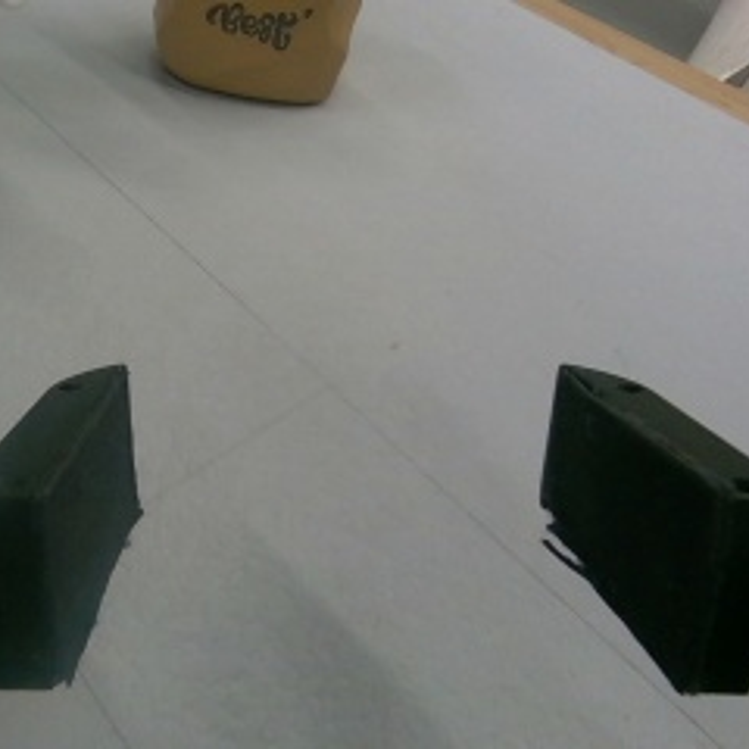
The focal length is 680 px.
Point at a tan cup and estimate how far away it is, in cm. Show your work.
Pixel: (260, 45)
Edges: (157, 53), (347, 53)
Apparent span = 347 - 157 = 190 px
True span ~ 7.7 cm
Depth = focal length * true span / apparent span = 680 * 7.7 / 190 = 27.6 cm
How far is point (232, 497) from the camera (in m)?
0.161
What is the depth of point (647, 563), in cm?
8.0
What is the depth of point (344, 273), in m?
0.220
